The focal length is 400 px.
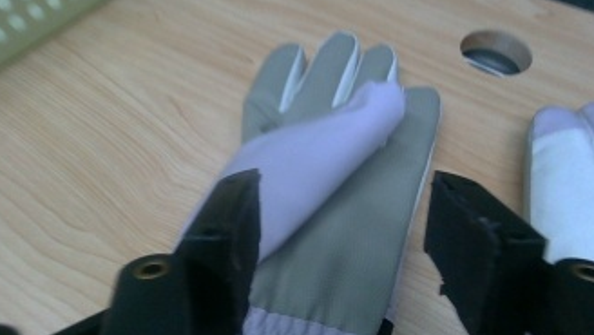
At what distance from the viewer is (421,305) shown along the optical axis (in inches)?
7.21

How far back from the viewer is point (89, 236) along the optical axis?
0.208 metres

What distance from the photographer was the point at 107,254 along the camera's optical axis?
202 millimetres

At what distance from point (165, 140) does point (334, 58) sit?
116 mm

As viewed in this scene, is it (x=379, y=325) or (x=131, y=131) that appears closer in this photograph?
(x=379, y=325)

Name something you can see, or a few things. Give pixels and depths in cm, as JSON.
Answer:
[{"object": "grey-palmed glove", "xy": [348, 230], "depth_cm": 17.9}]

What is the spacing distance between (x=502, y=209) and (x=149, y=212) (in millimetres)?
184

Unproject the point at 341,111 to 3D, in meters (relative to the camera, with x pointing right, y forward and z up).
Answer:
(0.021, 0.191, 0.027)

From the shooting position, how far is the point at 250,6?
0.320 metres

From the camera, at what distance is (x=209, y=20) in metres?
0.311

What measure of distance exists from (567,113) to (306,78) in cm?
14.7

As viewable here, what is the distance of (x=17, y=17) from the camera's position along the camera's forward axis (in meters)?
0.275

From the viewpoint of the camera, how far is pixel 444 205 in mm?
90

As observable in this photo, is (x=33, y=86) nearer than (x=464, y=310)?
No

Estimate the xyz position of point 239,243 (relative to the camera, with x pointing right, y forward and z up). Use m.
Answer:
(-0.011, 0.079, -0.015)

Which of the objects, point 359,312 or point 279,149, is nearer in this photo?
point 359,312

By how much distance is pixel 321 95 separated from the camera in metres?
0.228

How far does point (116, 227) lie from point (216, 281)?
160 mm
